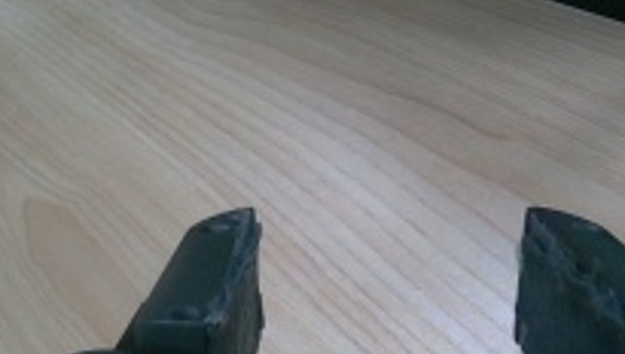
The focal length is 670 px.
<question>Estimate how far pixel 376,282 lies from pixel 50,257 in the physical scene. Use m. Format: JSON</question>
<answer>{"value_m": 0.132}</answer>
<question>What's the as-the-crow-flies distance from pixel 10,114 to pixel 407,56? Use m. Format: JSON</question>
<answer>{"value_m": 0.193}</answer>
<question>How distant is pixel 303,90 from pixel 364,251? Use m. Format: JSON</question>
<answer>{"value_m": 0.082}</answer>
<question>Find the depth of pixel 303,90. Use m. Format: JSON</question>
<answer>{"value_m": 0.264}</answer>
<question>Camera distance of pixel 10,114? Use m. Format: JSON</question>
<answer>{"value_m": 0.324}</answer>
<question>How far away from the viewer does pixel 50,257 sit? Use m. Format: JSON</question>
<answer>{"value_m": 0.257}</answer>
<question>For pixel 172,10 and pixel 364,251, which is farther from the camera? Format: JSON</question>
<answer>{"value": "pixel 172,10"}</answer>
